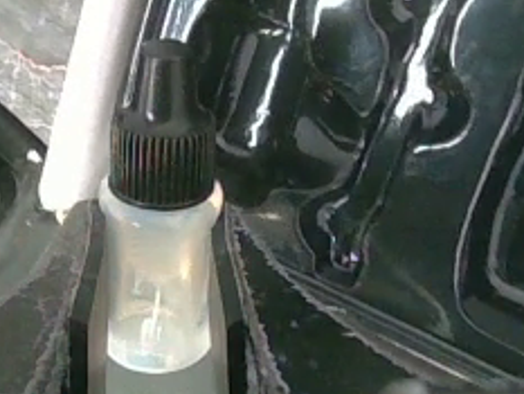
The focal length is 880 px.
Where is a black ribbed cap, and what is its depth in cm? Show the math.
Pixel: (163, 131)
Edges: (163, 41), (163, 208)
Apparent size = 208 − 41 = 167 px
True size ≈ 2.5 cm
Distance = focal length × true size / apparent size = 880 × 2.5 / 167 = 13.2 cm
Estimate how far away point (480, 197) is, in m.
0.154
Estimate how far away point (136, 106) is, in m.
0.133
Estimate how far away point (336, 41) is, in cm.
16.1
